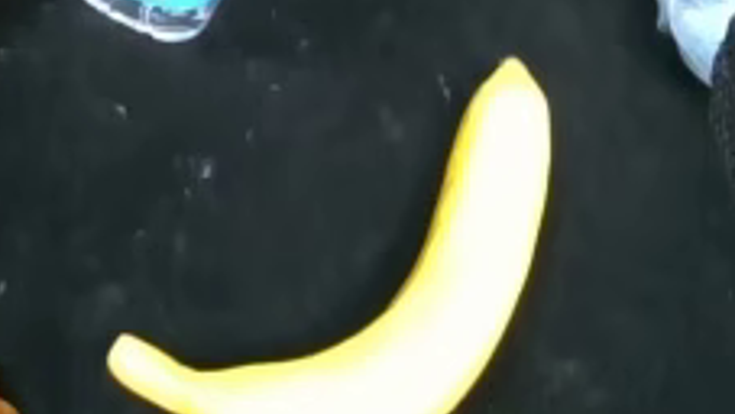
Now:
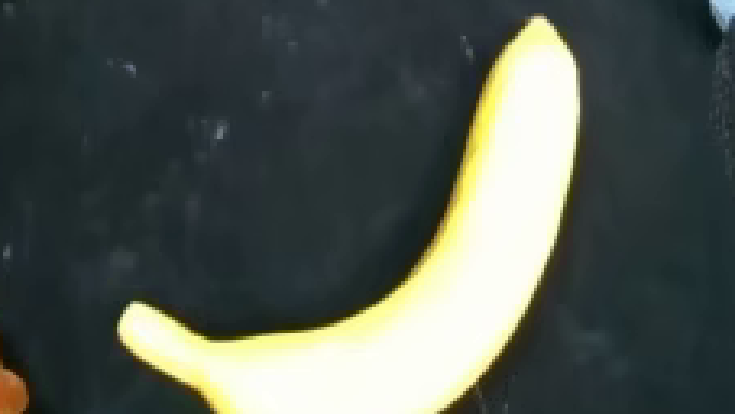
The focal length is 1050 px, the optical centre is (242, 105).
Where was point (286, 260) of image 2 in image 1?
[270, 293]
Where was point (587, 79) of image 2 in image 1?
[559, 116]
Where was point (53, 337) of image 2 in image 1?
[45, 371]
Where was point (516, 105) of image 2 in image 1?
[492, 138]
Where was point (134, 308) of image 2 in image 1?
[123, 340]
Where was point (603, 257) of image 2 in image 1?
[577, 288]
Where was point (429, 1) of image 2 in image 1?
[406, 44]
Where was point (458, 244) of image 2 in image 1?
[436, 274]
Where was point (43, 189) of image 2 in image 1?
[36, 226]
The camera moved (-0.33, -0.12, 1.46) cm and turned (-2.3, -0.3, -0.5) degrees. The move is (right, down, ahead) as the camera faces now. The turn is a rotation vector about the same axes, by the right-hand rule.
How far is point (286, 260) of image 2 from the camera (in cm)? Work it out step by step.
Match in image 1: (270, 293)
Lens distortion: small
Corrected for the turn = (270, 293) rotated by (2.3, 0.3, 0.5) degrees = (274, 250)
Disparity in x = 274 - 286 = -12 px
Pixels from centre = 274 - 242 = 32 px
Depth = (focal length × move right - pixels from centre × move ahead) / disparity = (1050 × (-0.33) - 32 × 1.46) / (-12) = (-346.5 - 46.72) / (-12) = -393.22 / (-12) = 32.8 cm
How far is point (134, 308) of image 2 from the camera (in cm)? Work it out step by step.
Match in image 1: (123, 340)
Lens distortion: small
Corrected for the turn = (123, 340) rotated by (2.3, 0.3, 0.5) degrees = (128, 295)
Disparity in y = 295 - 308 = -13 px
Pixels from centre = 295 - 105 = 190 px
Depth = (focal length × move down - pixels from centre × move ahead) / disparity = (1050 × (-0.12) - 190 × 1.46) / (-13) = (-126 - 277.4) / (-13) = -403.4 / (-13) = 31.0 cm
